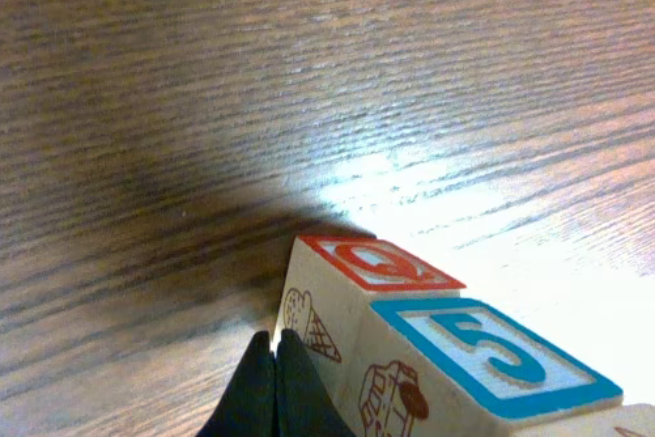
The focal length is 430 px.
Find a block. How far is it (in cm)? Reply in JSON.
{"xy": [456, 376], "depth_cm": 6.1}
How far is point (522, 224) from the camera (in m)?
0.145
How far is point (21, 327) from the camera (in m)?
0.084
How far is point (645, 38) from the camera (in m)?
0.150
